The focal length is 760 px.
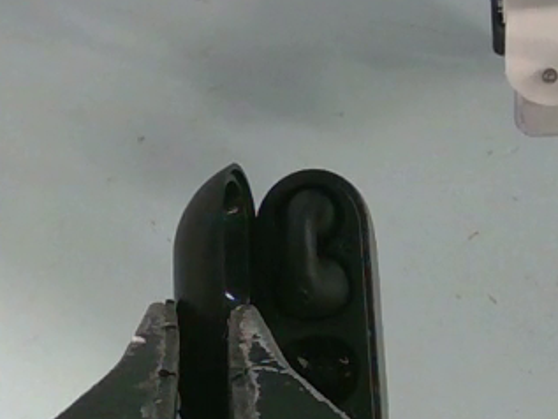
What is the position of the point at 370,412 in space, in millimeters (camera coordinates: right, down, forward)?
(17, 39, 147)

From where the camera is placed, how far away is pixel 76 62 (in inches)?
20.16

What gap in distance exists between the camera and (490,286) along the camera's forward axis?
0.423 metres

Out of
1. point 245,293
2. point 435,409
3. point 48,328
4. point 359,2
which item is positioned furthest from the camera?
point 359,2

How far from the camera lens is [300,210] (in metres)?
0.158

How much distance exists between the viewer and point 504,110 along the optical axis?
45.2 cm

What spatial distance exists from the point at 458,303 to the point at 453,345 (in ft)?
0.077

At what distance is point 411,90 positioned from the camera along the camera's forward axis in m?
0.465

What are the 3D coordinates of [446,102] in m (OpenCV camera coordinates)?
(0.098, -0.063, 0.459)

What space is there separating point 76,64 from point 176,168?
0.362ft

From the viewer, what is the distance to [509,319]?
0.417 metres

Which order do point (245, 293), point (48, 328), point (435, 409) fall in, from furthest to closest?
point (48, 328)
point (435, 409)
point (245, 293)

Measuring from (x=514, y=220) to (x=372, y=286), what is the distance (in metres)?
0.296

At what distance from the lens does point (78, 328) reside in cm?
45.4

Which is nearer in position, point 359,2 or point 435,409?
point 435,409

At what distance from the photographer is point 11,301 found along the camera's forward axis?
467mm

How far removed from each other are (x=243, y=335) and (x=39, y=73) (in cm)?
43.7

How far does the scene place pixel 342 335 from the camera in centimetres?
15.2

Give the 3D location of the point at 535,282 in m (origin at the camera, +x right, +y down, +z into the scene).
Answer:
(0.138, 0.040, 0.420)

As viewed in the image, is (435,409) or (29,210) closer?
(435,409)

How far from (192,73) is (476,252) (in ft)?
0.690

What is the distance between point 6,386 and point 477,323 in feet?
0.920

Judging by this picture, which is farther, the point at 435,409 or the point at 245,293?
the point at 435,409
